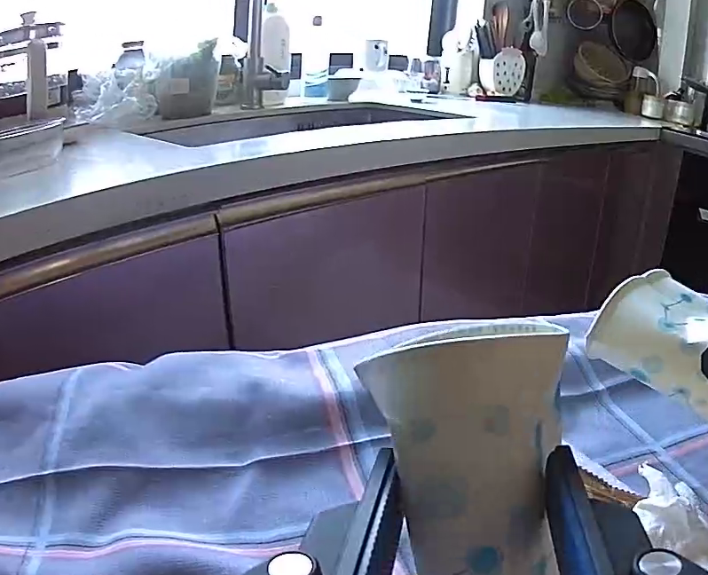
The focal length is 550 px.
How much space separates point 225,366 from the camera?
1.115 ft

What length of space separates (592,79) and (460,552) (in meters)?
2.116

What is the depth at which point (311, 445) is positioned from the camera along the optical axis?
0.287 meters

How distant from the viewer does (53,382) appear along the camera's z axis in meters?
0.312

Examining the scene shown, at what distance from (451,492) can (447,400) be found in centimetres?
1.9

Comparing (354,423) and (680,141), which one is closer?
(354,423)

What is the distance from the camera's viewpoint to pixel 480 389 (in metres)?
0.105

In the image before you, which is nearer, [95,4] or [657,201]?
[95,4]

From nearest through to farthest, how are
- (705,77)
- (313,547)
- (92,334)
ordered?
1. (313,547)
2. (92,334)
3. (705,77)

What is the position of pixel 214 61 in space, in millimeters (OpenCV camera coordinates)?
(-294, -443, 999)

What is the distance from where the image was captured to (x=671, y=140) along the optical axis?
4.529 ft

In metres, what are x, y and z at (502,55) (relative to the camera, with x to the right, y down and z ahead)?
(0.433, -0.735, 1.556)

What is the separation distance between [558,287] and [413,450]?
123.6cm

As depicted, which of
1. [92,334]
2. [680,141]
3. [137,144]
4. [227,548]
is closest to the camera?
[227,548]

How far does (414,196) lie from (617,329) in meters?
0.601

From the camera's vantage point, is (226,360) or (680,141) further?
(680,141)

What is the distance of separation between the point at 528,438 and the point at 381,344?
261 millimetres

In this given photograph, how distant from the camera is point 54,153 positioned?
26.37 inches

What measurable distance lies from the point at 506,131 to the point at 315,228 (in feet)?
1.401

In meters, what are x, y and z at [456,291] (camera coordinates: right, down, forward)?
(0.180, 0.007, 0.951)

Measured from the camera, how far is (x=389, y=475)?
0.110m

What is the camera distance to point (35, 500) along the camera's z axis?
23.0 cm

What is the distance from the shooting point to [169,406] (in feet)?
0.983
